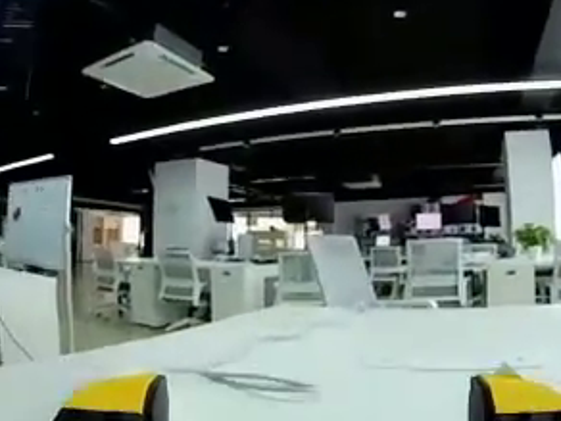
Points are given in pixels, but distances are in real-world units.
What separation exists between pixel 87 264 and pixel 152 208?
4.146 feet

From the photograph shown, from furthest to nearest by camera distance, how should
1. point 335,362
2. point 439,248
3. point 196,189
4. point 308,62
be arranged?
point 196,189 → point 308,62 → point 439,248 → point 335,362

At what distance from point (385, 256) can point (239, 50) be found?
11.250 ft

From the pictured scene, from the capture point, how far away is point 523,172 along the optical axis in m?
5.064

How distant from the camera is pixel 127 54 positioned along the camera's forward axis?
3063 mm

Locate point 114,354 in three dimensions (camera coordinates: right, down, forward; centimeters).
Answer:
(-30.5, 26.0, 65.9)

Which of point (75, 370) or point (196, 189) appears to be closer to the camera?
point (75, 370)

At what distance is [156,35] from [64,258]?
187.8 cm

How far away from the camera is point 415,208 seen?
5.993 metres

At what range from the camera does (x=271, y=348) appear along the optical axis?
0.761 metres

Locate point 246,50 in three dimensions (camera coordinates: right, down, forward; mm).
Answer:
(-341, -1515, 3652)

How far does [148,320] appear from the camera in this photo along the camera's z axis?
427.0 cm

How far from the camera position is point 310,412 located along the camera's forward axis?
438mm

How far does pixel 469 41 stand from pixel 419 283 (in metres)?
2.298

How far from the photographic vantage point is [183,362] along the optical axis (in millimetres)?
650

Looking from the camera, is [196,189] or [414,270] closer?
[414,270]

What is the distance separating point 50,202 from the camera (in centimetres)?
236.3

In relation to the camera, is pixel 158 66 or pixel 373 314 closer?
pixel 373 314

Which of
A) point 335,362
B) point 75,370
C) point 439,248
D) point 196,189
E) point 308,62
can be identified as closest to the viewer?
point 75,370

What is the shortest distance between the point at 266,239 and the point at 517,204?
3641mm

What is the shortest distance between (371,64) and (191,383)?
3920 mm

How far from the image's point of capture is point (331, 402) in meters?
0.469

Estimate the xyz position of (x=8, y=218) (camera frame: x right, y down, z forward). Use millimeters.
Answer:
(-2139, 77, 2659)
